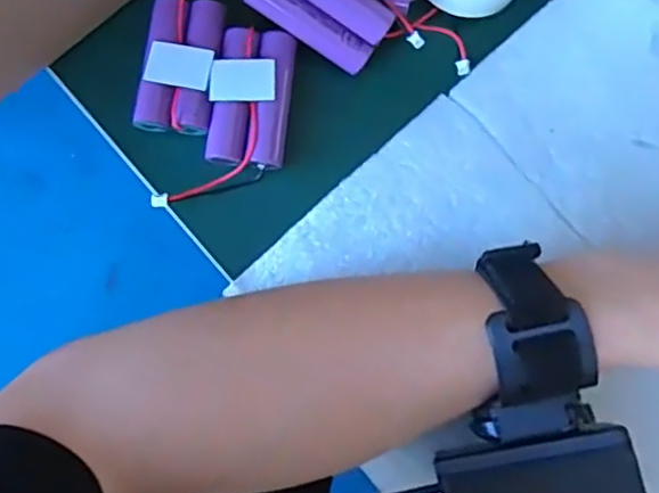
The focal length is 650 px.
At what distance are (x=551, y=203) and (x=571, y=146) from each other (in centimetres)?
3.0

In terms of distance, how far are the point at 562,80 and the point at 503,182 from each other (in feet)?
0.201

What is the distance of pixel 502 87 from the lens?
12.32 inches

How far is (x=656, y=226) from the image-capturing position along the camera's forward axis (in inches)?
12.15

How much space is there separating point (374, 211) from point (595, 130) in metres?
0.113

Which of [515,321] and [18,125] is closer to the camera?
[515,321]

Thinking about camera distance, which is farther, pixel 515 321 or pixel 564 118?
pixel 564 118

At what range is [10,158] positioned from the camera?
1.058m

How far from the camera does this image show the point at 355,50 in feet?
0.992

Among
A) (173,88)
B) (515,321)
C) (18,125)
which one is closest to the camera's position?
(515,321)

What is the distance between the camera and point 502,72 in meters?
0.314

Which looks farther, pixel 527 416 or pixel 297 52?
pixel 297 52

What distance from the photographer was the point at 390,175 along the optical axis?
0.306 metres

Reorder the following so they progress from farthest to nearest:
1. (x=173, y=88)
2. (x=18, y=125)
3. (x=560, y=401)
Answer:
1. (x=18, y=125)
2. (x=173, y=88)
3. (x=560, y=401)

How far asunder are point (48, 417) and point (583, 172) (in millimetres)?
248

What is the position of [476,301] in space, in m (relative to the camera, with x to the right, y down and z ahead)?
(0.053, 0.017, 0.254)

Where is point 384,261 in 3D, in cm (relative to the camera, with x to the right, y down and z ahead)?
(2.4, 0.3, 30.2)

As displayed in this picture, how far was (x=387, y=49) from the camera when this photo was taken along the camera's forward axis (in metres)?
0.322

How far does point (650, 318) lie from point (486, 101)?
11.9 centimetres

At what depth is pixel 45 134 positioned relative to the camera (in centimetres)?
103.4

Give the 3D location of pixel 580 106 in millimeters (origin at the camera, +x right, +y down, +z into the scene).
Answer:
(120, -70, 315)

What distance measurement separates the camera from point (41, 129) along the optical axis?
40.20 inches

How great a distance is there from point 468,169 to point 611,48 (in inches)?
3.77
